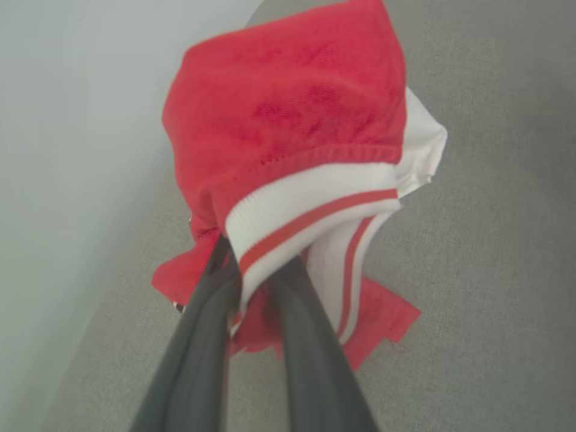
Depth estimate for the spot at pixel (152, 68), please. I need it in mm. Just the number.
501
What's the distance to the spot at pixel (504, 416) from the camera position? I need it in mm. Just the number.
245
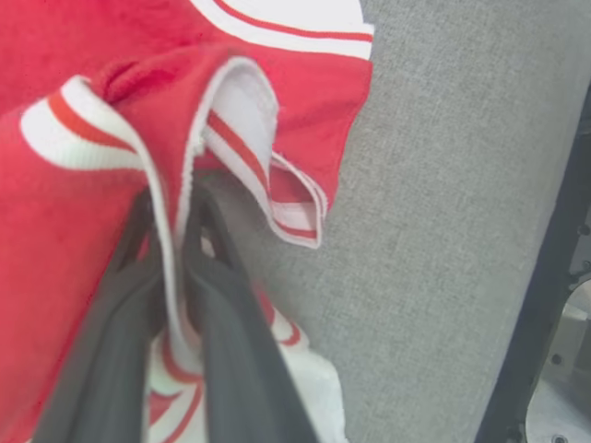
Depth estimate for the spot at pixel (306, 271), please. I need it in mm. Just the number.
192
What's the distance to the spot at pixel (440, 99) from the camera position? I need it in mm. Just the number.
214
